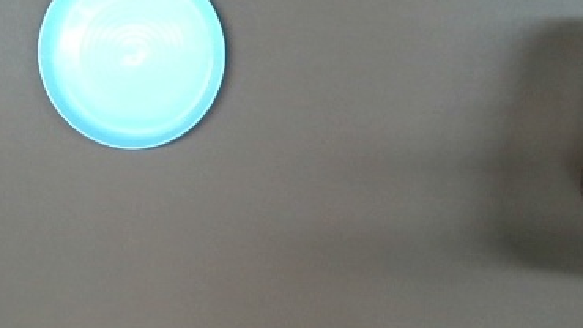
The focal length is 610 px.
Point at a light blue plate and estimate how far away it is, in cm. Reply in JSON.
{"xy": [133, 52], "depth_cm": 61.1}
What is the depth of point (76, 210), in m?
0.644
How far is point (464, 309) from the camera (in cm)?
64.4
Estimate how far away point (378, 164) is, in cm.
62.4
